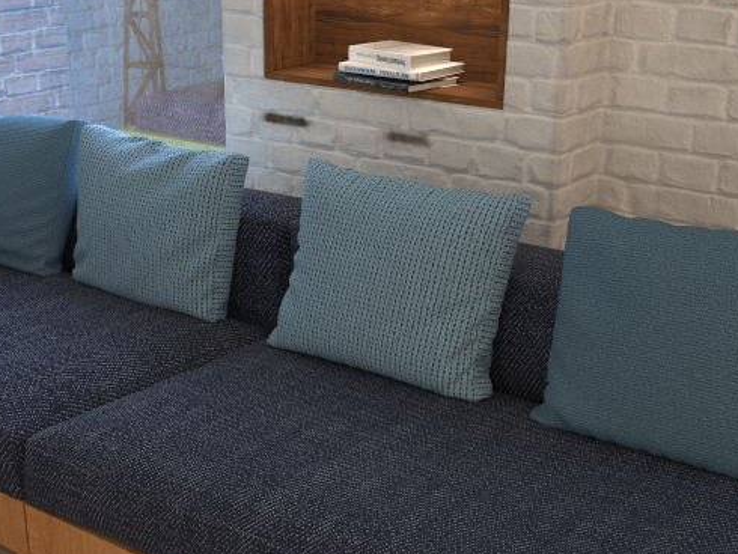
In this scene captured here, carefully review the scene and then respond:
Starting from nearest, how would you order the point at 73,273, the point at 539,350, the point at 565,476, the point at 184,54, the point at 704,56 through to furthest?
the point at 565,476, the point at 539,350, the point at 704,56, the point at 73,273, the point at 184,54

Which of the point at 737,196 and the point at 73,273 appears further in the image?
the point at 73,273

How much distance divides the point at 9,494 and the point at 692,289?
134 cm

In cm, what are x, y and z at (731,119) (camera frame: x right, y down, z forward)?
(73, -31, 278)

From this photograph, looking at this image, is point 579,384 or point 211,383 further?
point 211,383

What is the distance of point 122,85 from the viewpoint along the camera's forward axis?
13.2 ft

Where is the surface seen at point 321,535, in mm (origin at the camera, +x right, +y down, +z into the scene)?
(-76, 417, 2088)

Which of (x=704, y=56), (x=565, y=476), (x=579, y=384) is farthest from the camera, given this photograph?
(x=704, y=56)

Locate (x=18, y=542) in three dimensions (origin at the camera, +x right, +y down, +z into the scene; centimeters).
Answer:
(-71, 53, 257)

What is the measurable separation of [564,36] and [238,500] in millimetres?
1202

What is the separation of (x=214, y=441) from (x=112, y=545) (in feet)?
0.91

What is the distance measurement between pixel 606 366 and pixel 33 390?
3.71ft

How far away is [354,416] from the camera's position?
8.13 feet

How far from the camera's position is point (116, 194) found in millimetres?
3128

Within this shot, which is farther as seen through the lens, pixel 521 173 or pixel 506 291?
pixel 521 173

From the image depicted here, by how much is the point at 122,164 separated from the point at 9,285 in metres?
0.43

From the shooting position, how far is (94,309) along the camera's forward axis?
121 inches

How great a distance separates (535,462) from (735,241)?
50cm

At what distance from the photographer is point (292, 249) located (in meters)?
3.00

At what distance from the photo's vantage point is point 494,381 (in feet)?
8.87

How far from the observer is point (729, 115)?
278 cm

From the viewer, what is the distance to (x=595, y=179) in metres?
3.00

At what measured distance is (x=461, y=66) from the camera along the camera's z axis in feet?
10.2
